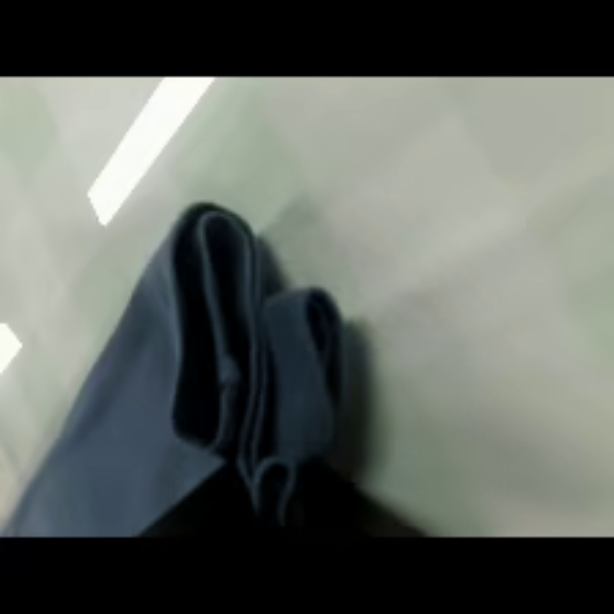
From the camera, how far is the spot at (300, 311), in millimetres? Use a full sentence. From where the picture was taken, the spot at (300, 311) is about 139 millimetres away.
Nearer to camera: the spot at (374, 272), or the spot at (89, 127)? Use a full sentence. Between the spot at (374, 272) and the spot at (89, 127), the lens is nearest to the spot at (374, 272).
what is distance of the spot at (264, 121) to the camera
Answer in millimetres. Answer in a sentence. The distance from the camera to the spot at (264, 121) comes out to 145 millimetres.
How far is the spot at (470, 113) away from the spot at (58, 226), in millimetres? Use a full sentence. From the spot at (470, 113) to the spot at (58, 226) it is 156 millimetres.
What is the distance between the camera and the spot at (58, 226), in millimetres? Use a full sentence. In camera coordinates, the spot at (58, 226) has a depth of 223 millimetres.
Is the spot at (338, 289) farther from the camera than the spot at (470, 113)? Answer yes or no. Yes
